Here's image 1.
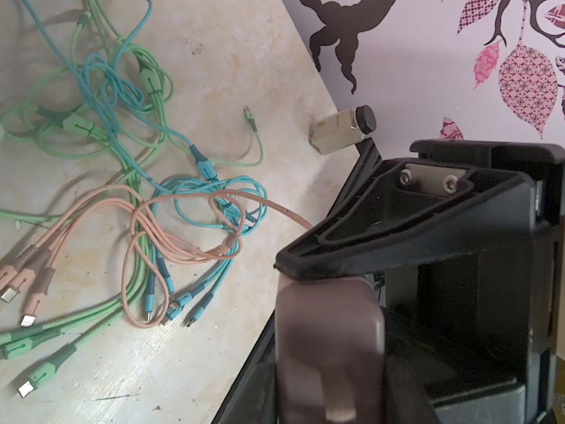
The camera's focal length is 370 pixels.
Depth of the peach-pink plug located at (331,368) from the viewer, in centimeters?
about 9 centimetres

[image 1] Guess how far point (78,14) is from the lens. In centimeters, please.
about 36 centimetres

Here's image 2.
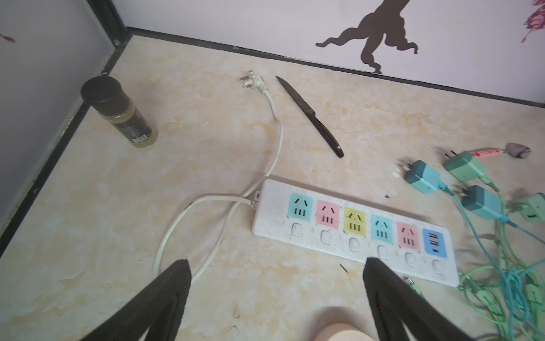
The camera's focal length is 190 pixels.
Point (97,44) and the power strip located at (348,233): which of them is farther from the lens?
point (97,44)

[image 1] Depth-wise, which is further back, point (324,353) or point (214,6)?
point (214,6)

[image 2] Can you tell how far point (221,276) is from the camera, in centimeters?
about 25 centimetres

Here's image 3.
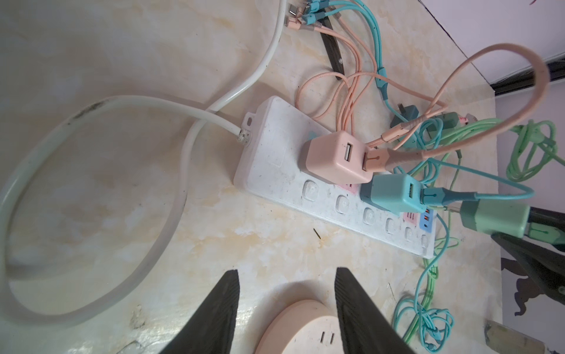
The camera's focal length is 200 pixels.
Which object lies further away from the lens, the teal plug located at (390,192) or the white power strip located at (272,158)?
the teal plug

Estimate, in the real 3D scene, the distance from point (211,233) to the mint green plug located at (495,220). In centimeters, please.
about 26 centimetres

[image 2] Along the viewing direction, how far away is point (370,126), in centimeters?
about 40 centimetres

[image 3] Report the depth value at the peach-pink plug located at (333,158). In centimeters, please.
about 13 centimetres

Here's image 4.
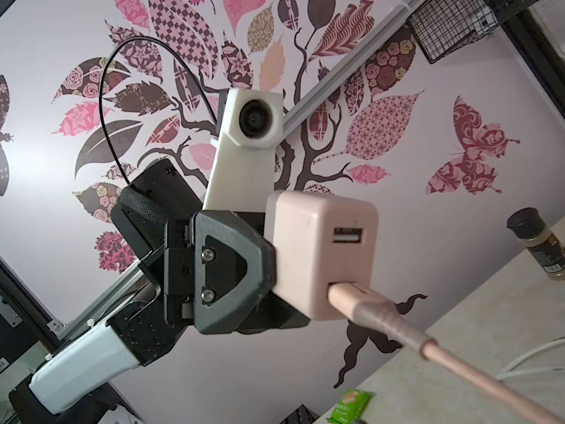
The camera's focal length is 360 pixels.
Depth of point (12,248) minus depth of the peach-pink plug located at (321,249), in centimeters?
about 52 centimetres

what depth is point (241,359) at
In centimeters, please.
about 72 centimetres

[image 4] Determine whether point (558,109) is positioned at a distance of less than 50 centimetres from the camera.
no

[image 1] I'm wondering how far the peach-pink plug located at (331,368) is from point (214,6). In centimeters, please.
about 53 centimetres

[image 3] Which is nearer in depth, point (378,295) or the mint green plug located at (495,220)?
the mint green plug located at (495,220)

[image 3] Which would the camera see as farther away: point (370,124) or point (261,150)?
point (370,124)

